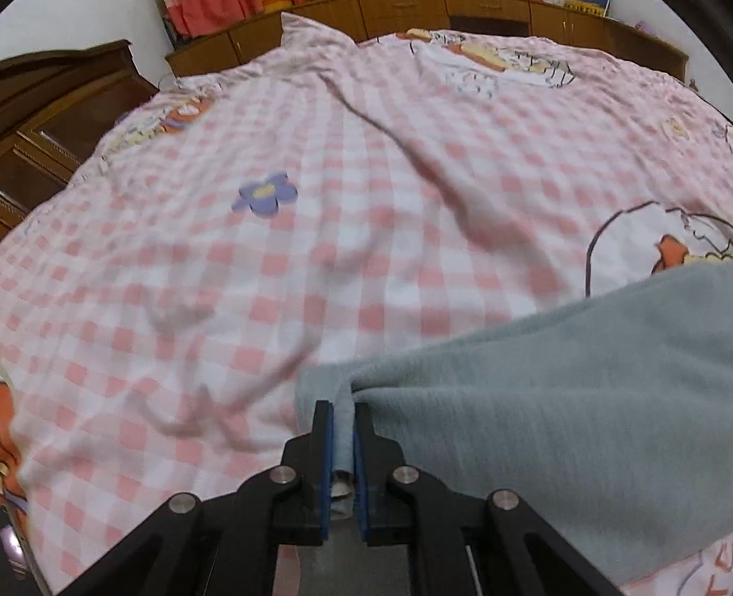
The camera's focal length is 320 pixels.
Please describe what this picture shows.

A black two-fingered gripper is holding a piece of grey fabric above a bed covered with pink and white checked bedding, with wooden furniture in the background.

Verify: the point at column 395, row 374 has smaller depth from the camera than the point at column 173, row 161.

yes

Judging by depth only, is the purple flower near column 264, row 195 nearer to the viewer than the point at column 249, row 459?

no

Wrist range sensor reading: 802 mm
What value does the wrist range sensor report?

802 mm

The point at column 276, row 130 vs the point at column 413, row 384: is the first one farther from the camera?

yes

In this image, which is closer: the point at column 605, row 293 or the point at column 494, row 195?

the point at column 605, row 293

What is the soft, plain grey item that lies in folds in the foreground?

It is a piece of grey fabric.

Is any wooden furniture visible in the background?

Yes, wooden furniture is visible in the background.

